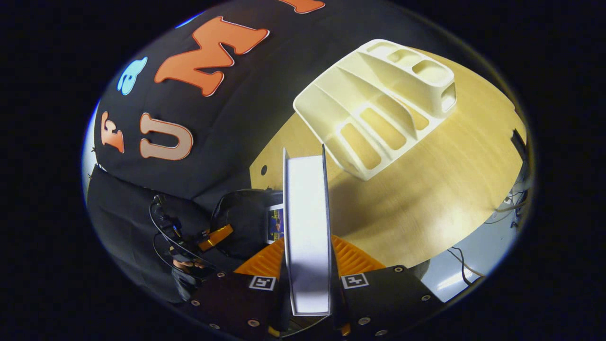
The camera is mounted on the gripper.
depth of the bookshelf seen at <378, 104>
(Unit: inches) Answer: 13.8
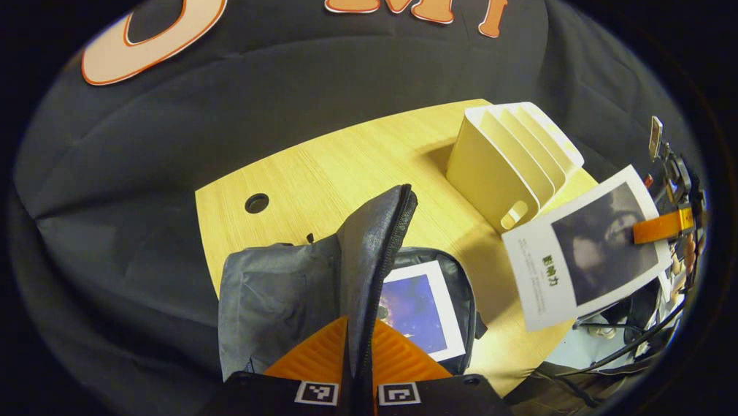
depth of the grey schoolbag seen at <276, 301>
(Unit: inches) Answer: 12.0
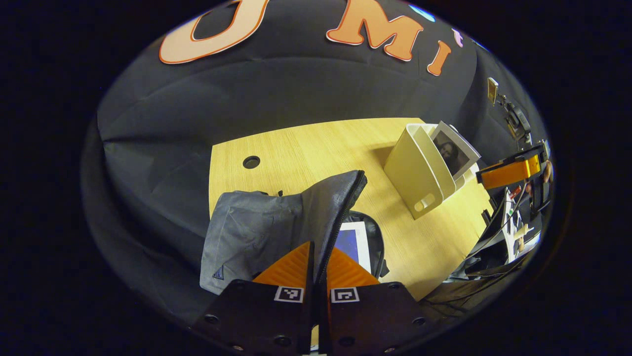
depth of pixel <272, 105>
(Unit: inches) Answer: 17.8
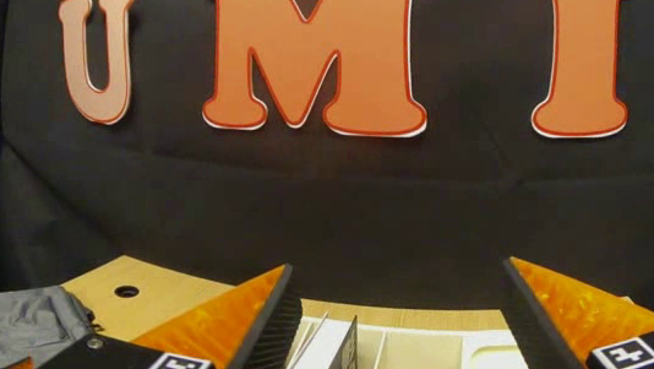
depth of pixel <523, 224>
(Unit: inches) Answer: 21.5
